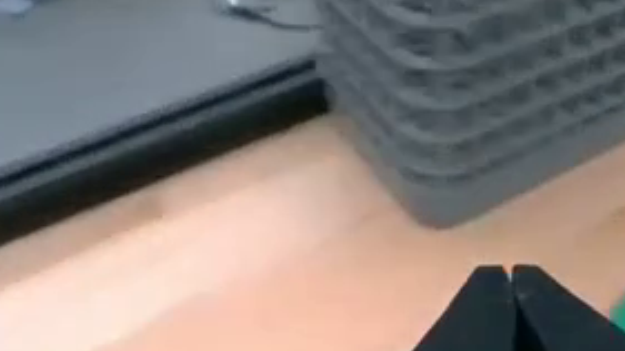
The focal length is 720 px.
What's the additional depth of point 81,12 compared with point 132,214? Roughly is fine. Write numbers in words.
one hundred eighty centimetres
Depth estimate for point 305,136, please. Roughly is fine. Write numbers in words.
thirty-two centimetres
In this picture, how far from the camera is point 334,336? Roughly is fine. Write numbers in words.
twenty-four centimetres
